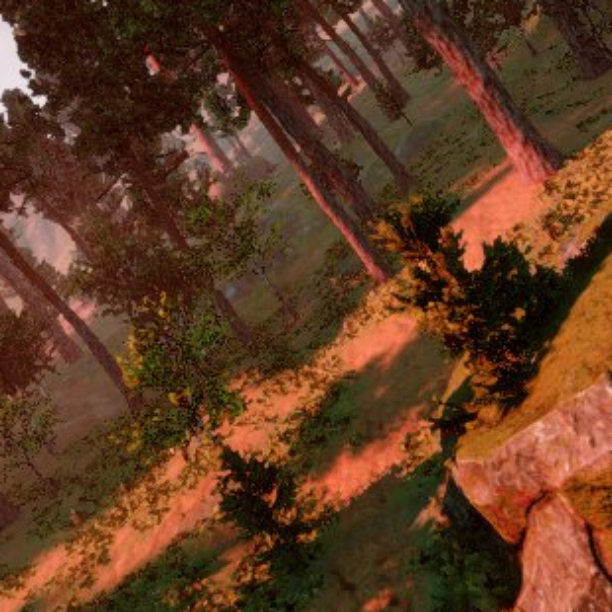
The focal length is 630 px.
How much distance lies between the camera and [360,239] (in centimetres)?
2550

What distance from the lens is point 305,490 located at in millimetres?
18781

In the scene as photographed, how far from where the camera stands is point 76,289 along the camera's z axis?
123 ft

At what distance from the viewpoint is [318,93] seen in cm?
4729

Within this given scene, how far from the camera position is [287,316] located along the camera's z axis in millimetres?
33415

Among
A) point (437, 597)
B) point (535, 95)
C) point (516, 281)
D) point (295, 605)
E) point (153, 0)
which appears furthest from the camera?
point (535, 95)

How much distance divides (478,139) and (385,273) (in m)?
9.69

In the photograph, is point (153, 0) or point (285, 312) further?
point (285, 312)

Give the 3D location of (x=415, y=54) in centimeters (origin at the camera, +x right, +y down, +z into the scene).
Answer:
(578, -1368, 3413)

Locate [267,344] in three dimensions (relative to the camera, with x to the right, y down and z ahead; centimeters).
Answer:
(-203, 173, 3122)

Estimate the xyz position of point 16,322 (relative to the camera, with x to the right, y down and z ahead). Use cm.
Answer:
(-1746, 103, 3617)

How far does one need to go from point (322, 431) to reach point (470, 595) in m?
7.85

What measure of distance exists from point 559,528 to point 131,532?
51.1 feet

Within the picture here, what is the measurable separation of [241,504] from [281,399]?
8.35m

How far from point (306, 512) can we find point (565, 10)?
23.9 m

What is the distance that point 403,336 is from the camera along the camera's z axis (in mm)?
21419

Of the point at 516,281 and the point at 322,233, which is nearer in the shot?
the point at 516,281

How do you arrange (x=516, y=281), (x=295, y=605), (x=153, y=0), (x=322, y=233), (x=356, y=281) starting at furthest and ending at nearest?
(x=322, y=233) → (x=356, y=281) → (x=153, y=0) → (x=295, y=605) → (x=516, y=281)

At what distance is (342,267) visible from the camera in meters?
32.0

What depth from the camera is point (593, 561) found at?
34.2 feet

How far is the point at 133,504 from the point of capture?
2395cm

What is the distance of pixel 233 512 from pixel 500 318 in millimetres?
7682

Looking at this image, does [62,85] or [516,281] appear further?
[62,85]
